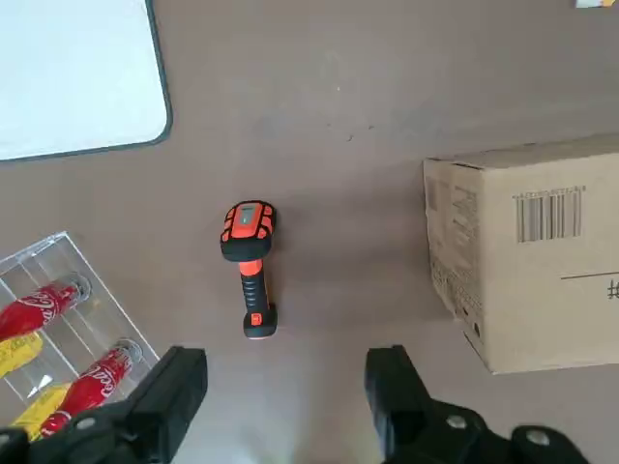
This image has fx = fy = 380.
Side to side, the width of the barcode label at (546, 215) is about 5.5 cm.
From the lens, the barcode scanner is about 49.4 cm away.
